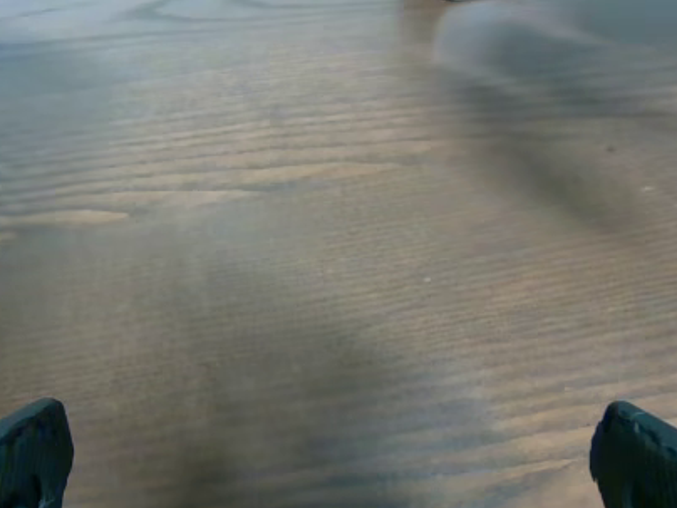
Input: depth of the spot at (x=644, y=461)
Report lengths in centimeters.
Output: Roughly 8.2 centimeters
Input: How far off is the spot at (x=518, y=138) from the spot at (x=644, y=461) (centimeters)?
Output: Roughly 28.7 centimeters
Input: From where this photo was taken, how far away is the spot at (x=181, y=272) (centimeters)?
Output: Roughly 27.2 centimeters
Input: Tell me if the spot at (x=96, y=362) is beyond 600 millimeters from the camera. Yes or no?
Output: No
